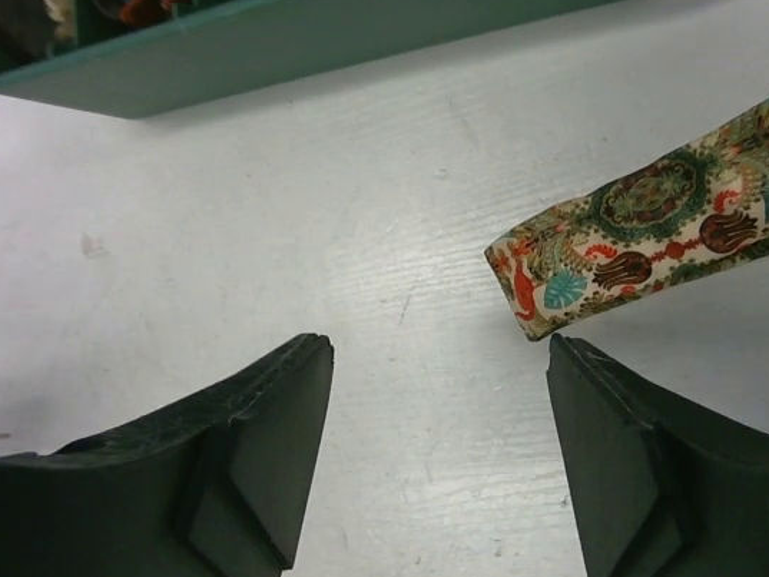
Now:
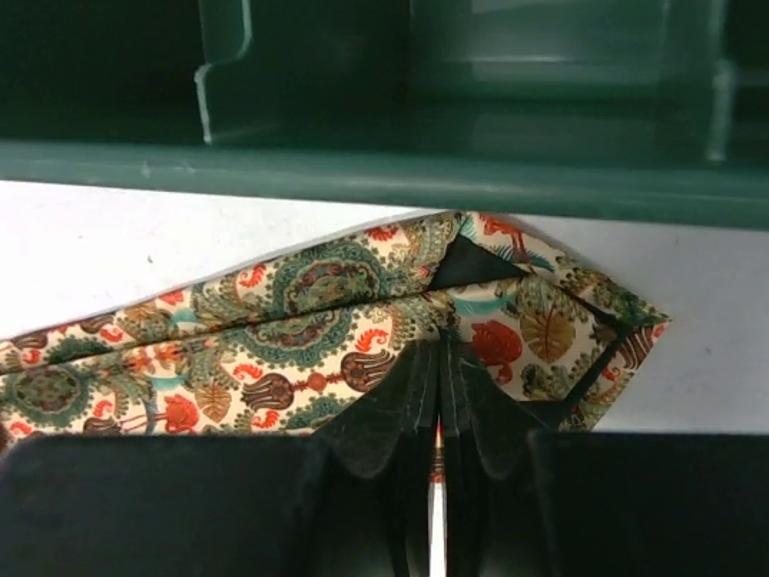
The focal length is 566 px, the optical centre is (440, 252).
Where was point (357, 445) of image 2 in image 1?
on the gripper
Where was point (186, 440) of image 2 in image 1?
on the gripper
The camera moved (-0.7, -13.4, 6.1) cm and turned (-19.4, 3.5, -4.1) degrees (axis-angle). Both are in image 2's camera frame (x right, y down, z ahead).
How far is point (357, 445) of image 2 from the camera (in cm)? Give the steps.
Match in image 1: it moves with the camera, so can't triangulate
Estimated depth ~ 7.3 cm
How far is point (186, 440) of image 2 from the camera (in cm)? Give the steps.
Match in image 1: it moves with the camera, so can't triangulate
Estimated depth ~ 3.2 cm
